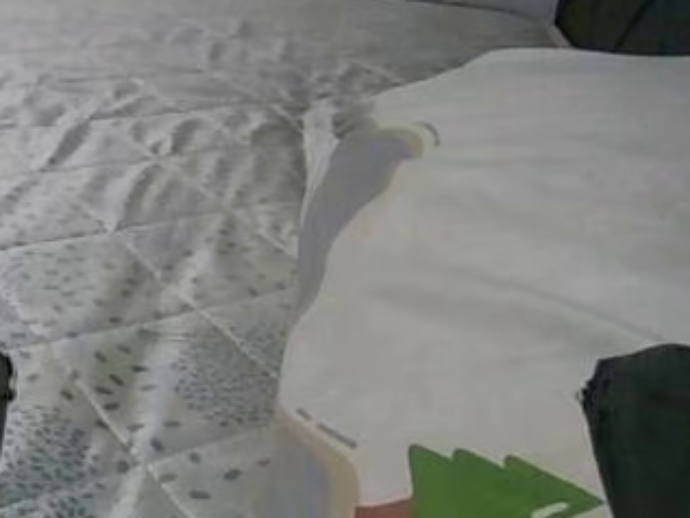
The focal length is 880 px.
1. Which object, the spot at pixel x=379, y=270 or the spot at pixel x=120, y=231, has more distance to the camera?
the spot at pixel x=120, y=231
2. Between the spot at pixel x=129, y=244 and the spot at pixel x=469, y=277, which is further from where the shot was taken?
the spot at pixel x=129, y=244
3. How far would I have to move to get from the spot at pixel x=606, y=138 to the spot at pixel x=379, y=270 in a straight line? Roughly is fine.
about 10 centimetres
4. How far is it from the spot at pixel x=129, y=244 over to the spot at pixel x=151, y=7? Roughly is fine.
about 63 centimetres
5. What's the spatial distance between the spot at pixel x=469, y=277 and the spot at pixel x=342, y=253? Roughly is fine.
about 8 centimetres
